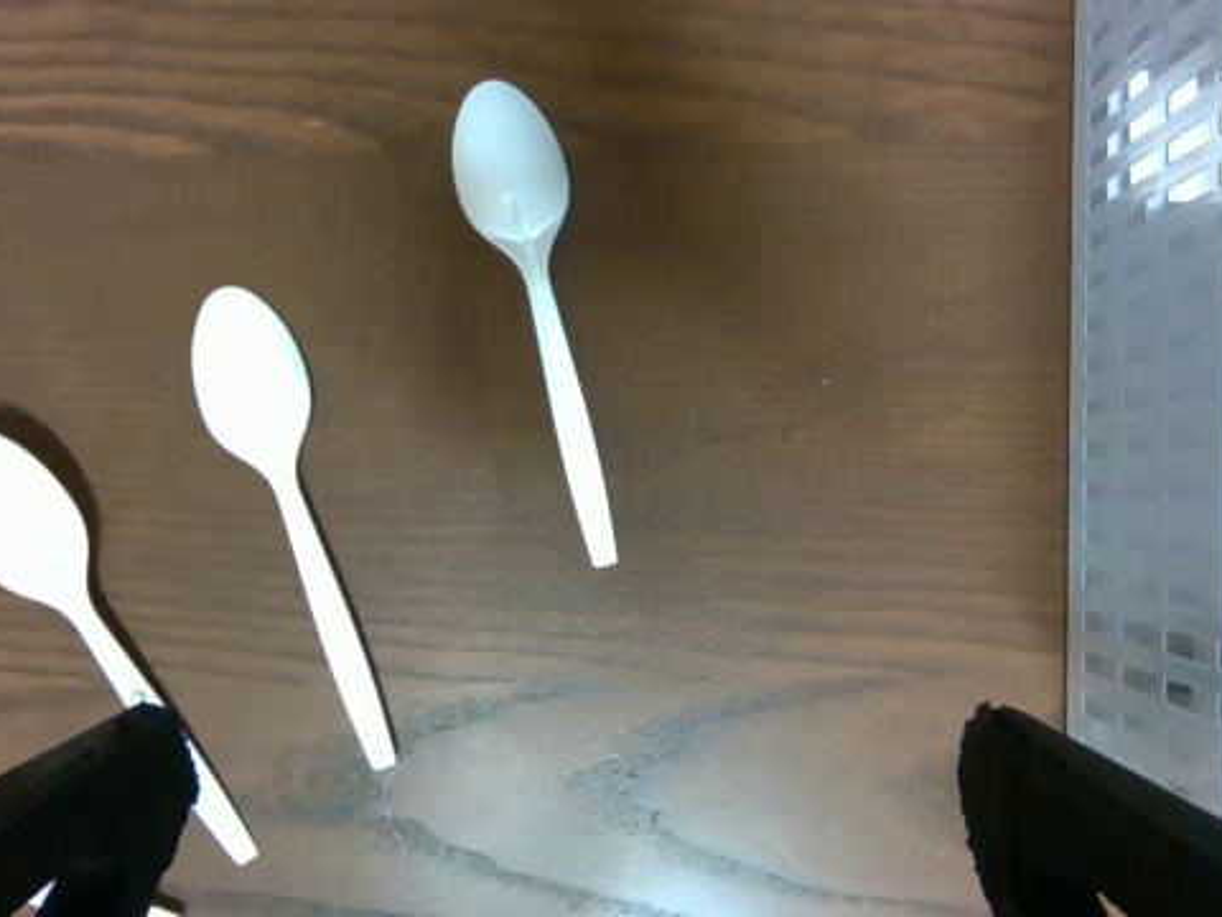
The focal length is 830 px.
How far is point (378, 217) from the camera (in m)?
0.280
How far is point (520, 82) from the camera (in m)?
0.281
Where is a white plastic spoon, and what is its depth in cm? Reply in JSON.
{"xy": [6, 500], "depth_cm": 26.8}
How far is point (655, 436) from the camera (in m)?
0.276
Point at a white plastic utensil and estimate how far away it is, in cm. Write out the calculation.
Position in the image: (502, 149)
Edges: (486, 81), (607, 563)
Size in the image = sqrt((607 - 486)^2 + (563 - 81)^2) = 497 px
Real size: about 16.8 cm
Distance = focal length * real size / size in the image = 830 * 16.8 / 497 = 28.1 cm
